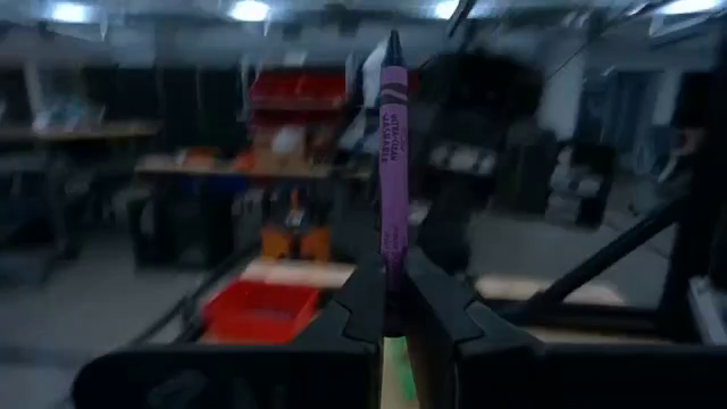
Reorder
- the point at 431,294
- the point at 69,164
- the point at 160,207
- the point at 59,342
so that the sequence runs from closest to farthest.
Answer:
1. the point at 431,294
2. the point at 59,342
3. the point at 160,207
4. the point at 69,164

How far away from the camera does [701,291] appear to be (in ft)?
1.75

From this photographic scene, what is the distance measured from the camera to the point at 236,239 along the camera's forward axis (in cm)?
299.8

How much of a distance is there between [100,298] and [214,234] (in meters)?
0.79

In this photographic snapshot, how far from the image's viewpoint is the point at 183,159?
276.7cm

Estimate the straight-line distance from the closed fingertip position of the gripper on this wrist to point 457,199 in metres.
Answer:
0.17

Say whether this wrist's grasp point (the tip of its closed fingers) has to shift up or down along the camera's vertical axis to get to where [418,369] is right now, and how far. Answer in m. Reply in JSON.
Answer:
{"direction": "down", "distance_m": 0.019}

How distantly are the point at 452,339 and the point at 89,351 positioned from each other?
7.651 feet

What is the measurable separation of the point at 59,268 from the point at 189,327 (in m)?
2.98

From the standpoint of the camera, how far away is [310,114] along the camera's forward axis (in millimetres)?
3705

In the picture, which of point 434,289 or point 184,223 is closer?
point 434,289

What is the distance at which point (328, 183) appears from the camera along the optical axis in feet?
9.06

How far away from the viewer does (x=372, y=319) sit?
6.6cm

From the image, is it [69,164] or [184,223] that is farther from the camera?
[69,164]

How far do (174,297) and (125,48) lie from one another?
10.287ft

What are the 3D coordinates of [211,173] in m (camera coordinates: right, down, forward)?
(-1.116, -0.249, 2.655)

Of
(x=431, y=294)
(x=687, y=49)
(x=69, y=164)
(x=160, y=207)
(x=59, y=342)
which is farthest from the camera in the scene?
(x=687, y=49)

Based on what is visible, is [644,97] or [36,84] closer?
[36,84]

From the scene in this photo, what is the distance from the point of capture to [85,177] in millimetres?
3099

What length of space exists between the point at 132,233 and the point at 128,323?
864mm

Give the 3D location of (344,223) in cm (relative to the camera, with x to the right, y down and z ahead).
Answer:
(-16.1, 11.8, 278.7)

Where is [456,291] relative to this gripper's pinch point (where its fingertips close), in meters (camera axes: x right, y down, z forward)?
(0.009, -0.001, -0.031)

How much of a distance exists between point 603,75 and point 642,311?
16.315 feet

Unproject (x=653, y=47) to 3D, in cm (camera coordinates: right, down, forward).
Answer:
(351.6, -196.2, 444.8)

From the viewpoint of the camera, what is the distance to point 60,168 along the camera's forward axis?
9.407 ft

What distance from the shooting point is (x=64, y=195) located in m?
2.81

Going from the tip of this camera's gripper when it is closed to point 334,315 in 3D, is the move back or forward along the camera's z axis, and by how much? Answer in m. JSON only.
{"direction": "back", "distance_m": 0.042}
